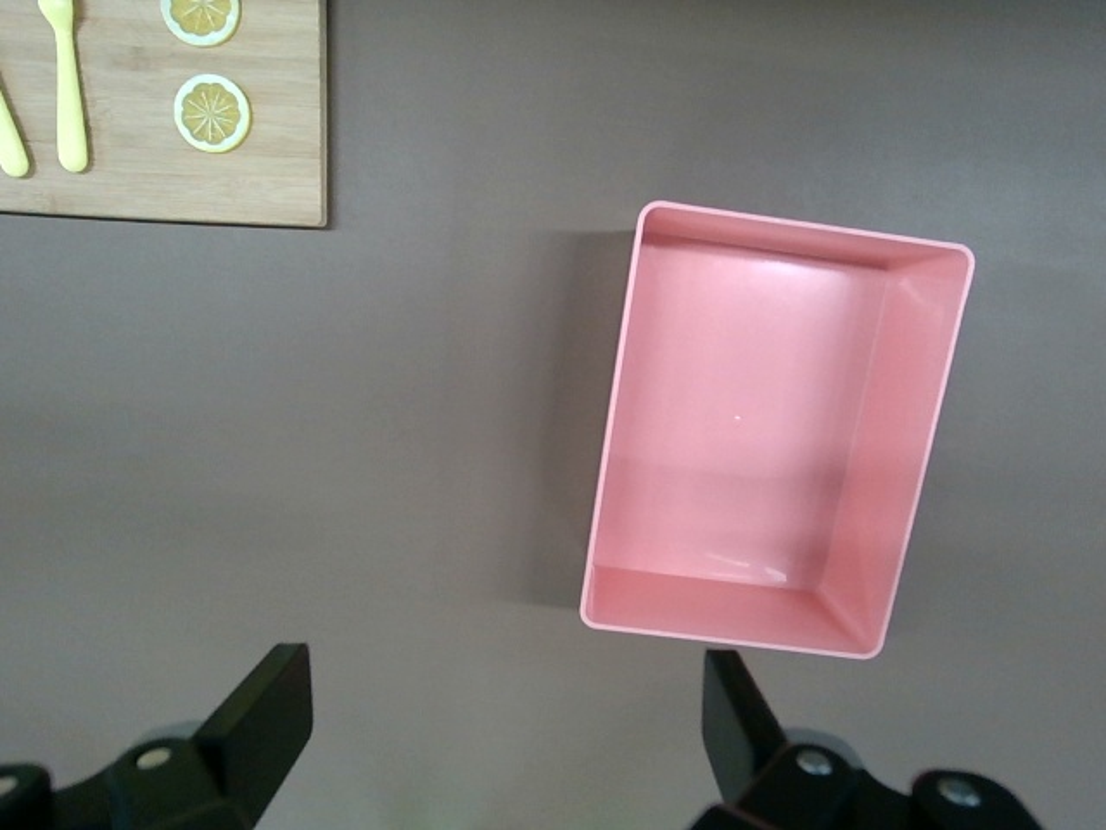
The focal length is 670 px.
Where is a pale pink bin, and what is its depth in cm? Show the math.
Location: (785, 350)
Edges: (611, 411), (927, 459)
Span in pixels = sqrt((927 - 611)^2 + (459 - 411)^2) = 320 px
Real span ≈ 24.8 cm
Depth = focal length * real span / span in pixels = 670 * 24.8 / 320 = 51.9 cm
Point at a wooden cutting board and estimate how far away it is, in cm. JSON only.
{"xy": [144, 173], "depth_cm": 54.0}
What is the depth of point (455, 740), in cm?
64.5
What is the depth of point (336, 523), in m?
0.606
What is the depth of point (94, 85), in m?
0.527
